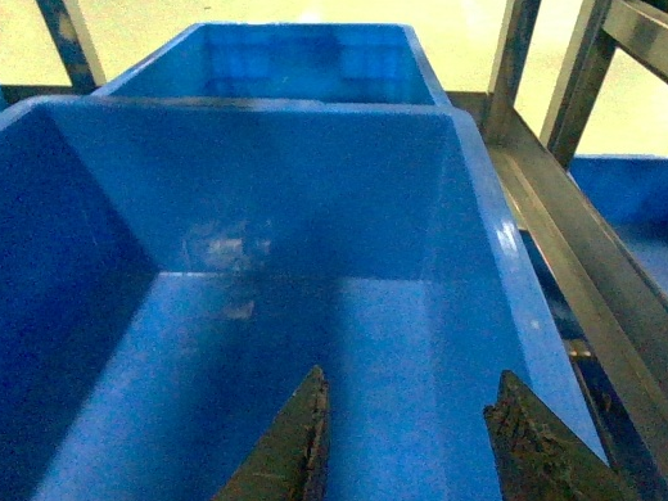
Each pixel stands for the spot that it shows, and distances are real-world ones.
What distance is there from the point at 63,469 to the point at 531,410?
35.9 centimetres

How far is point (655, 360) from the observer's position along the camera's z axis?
0.405m

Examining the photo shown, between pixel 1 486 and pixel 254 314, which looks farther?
pixel 254 314

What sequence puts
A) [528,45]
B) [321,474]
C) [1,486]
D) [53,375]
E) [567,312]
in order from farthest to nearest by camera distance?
[528,45]
[567,312]
[53,375]
[1,486]
[321,474]

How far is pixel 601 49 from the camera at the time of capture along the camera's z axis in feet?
2.387

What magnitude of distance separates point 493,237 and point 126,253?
1.222 feet

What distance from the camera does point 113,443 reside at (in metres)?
0.361

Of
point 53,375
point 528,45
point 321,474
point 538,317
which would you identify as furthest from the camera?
point 528,45

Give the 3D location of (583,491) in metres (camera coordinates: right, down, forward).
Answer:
(0.033, 0.032, 0.065)

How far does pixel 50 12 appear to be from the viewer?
745mm

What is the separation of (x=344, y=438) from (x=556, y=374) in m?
0.206

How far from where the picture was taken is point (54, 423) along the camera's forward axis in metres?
0.376

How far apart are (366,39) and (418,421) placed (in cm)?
63.4

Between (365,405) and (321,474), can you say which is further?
(365,405)

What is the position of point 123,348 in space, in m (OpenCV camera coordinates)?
(-0.174, 0.082, 0.435)

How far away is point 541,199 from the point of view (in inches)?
26.71

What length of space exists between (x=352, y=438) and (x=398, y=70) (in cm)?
62.1

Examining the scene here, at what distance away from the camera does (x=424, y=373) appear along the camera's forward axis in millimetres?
407

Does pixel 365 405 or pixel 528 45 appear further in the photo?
pixel 528 45

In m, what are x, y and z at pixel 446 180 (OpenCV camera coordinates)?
(0.091, -0.056, 0.413)

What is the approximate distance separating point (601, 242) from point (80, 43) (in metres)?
0.759

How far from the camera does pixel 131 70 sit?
577 mm

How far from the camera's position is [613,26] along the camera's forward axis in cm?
67.9
